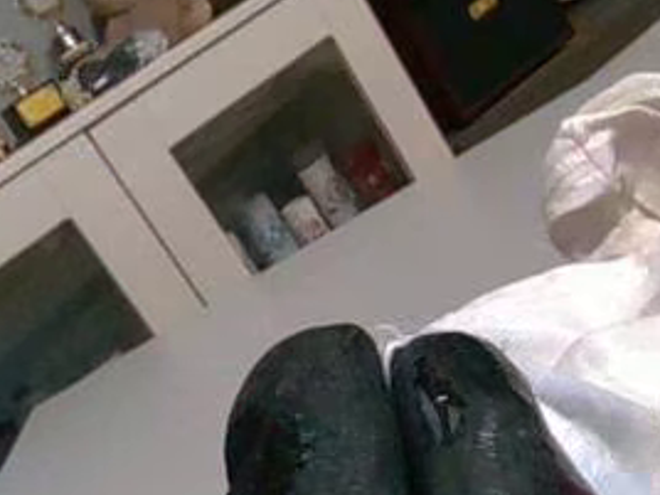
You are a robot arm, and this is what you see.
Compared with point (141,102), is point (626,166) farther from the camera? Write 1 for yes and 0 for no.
0
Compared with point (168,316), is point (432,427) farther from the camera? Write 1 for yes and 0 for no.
0
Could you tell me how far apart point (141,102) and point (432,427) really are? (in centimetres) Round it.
101 cm
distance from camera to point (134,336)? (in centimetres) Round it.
104 cm
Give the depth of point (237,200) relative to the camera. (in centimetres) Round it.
117 cm
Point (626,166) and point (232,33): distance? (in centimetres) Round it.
79 cm
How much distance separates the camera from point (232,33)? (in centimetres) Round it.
111 cm
